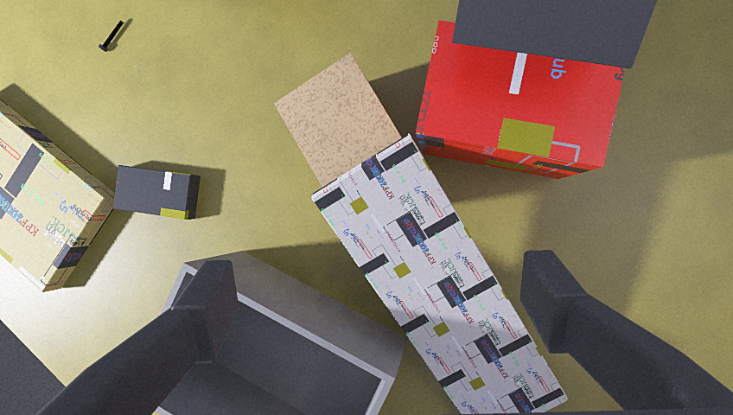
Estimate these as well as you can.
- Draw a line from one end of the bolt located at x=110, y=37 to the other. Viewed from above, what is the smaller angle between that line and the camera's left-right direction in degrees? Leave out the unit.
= 50
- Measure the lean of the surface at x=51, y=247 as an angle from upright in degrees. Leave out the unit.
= 90
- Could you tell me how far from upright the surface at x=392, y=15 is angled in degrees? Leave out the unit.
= 90
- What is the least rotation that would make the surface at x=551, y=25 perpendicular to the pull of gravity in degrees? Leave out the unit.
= 29
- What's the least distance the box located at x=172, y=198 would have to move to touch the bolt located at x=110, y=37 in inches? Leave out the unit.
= 4.0
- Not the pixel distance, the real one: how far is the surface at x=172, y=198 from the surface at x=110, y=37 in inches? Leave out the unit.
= 6.1
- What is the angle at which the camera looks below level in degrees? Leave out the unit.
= 80
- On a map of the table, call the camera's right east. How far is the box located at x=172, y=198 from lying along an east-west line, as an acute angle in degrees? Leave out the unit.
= 8
